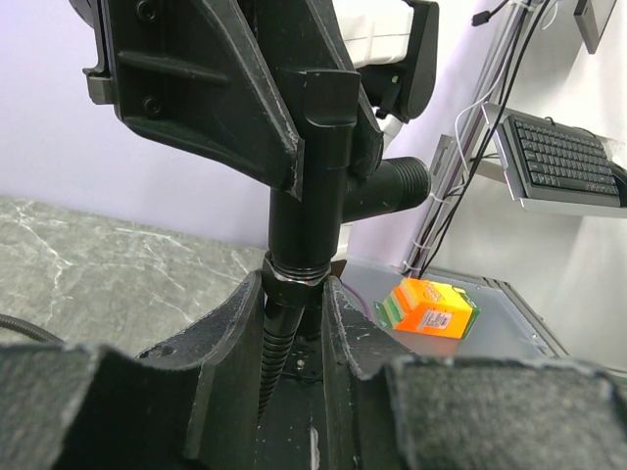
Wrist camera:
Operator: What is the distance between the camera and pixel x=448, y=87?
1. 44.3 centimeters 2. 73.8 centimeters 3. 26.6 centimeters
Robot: 2
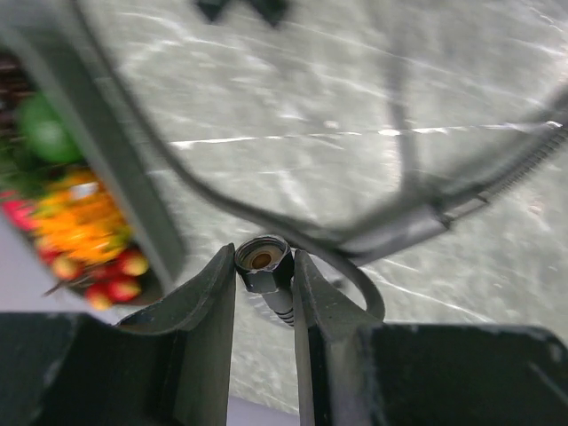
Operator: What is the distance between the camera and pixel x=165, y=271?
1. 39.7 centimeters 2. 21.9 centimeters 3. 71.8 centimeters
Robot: 1
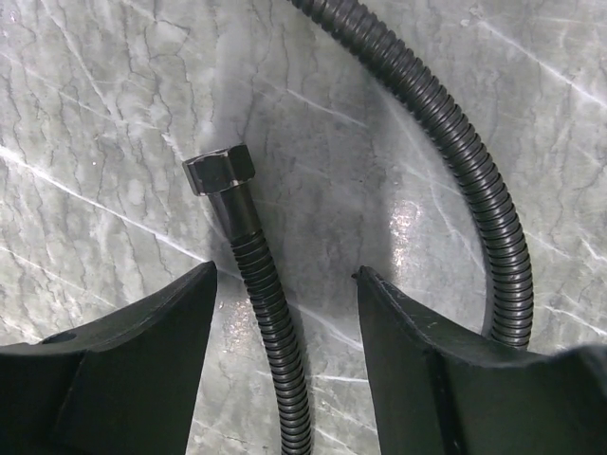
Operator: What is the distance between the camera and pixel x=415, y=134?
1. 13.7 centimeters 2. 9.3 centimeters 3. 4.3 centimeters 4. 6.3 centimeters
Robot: 1
